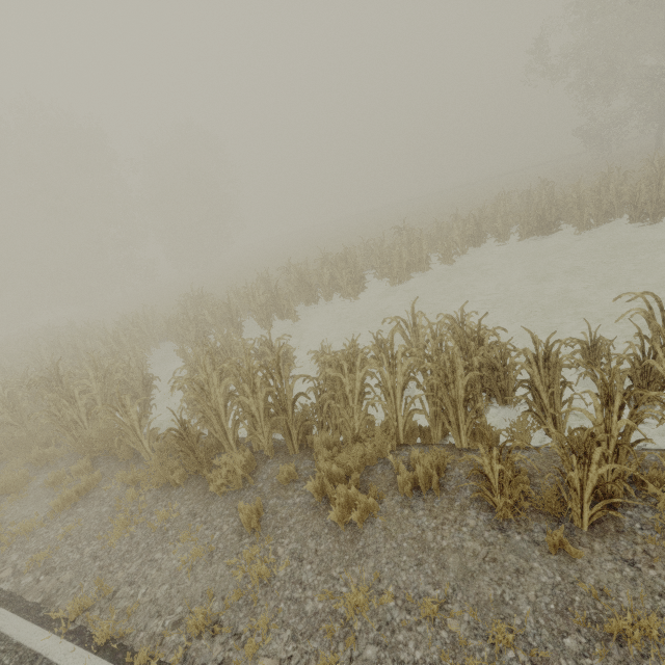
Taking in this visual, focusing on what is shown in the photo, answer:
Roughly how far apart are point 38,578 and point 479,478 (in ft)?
20.2

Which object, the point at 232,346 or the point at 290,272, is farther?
the point at 290,272

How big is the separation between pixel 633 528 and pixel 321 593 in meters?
3.09

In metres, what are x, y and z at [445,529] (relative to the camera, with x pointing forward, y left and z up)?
(3.66, -1.24, -2.17)

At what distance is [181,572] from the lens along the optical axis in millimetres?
4109

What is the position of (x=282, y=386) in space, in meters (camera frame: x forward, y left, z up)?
(5.30, 0.80, -0.85)

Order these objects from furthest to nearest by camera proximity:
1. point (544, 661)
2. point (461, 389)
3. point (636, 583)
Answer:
1. point (461, 389)
2. point (636, 583)
3. point (544, 661)

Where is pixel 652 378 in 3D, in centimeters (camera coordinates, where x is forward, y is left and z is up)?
(460, -442, -64)

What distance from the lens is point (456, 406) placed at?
4742mm

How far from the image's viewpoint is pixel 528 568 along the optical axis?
310 centimetres

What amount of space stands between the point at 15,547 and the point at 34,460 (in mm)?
2726

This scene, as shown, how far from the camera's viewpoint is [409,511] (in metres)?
3.97

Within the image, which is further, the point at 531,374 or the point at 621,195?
the point at 621,195

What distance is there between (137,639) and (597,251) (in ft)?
51.8

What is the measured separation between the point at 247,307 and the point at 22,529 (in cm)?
1112

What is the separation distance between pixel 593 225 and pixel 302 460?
1495 centimetres

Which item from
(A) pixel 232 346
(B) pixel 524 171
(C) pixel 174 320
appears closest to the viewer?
(A) pixel 232 346

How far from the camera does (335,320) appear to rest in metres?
13.0

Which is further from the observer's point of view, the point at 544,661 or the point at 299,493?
the point at 299,493

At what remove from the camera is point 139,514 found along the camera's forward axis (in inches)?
207

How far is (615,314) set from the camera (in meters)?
8.07
